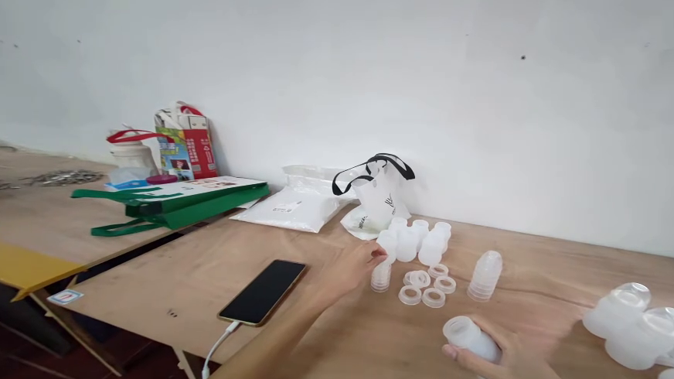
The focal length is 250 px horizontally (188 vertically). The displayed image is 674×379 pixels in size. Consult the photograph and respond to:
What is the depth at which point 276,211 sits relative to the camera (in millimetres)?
762

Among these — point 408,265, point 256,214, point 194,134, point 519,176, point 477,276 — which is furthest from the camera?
point 194,134

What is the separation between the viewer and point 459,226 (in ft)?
2.453

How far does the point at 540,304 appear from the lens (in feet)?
1.347

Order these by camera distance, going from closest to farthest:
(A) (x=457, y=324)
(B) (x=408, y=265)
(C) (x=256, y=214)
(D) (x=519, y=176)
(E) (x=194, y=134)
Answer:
1. (A) (x=457, y=324)
2. (B) (x=408, y=265)
3. (D) (x=519, y=176)
4. (C) (x=256, y=214)
5. (E) (x=194, y=134)

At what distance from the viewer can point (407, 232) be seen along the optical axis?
0.536 m

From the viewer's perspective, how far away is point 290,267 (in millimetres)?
547

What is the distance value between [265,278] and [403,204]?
457mm

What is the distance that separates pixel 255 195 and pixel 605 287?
1.033 m

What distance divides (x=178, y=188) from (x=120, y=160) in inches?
12.40

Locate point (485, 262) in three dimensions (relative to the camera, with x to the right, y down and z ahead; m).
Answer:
(0.268, 0.176, 0.401)

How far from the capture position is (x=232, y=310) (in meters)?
0.459

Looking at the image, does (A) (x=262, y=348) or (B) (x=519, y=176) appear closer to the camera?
(A) (x=262, y=348)

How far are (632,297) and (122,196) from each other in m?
1.087

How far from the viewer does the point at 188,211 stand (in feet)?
2.490

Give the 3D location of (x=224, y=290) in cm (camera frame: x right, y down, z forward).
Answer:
(-20.7, 25.5, 51.8)

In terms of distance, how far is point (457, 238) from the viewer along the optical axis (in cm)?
65.8

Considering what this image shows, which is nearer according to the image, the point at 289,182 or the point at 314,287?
the point at 314,287

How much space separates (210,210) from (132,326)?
404 millimetres

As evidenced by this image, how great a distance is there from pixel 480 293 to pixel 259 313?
0.400 meters

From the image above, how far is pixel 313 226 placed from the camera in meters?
0.676

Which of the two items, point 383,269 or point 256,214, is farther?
point 256,214

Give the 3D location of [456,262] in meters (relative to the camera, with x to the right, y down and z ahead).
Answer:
(0.289, 0.235, 0.548)
